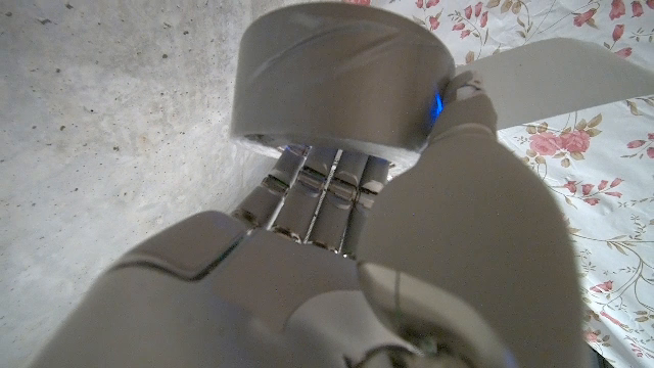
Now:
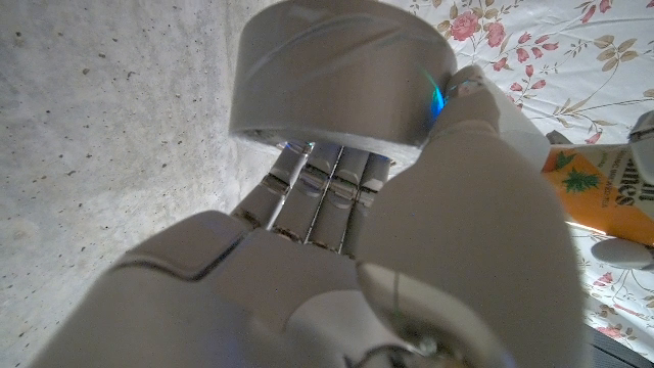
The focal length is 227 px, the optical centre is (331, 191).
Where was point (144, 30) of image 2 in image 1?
out of view
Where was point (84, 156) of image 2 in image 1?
[62, 4]
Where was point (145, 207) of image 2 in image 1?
[139, 101]
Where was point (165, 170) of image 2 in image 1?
[165, 62]
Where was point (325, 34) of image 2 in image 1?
moved
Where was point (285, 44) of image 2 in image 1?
moved
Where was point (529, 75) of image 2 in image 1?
[616, 38]
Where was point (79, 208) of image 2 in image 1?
[56, 74]
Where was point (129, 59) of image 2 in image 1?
out of view
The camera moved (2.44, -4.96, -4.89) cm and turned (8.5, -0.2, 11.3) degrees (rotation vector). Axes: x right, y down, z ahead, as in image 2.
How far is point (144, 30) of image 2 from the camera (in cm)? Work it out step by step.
Same point in image 1: out of view, so can't triangulate
Estimated depth ≈ 35.6 cm
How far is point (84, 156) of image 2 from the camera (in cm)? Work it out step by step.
Same point in image 1: (62, 4)
Lens distortion: small, but non-square pixels can throw off triangulation
Estimated depth ≈ 34.8 cm
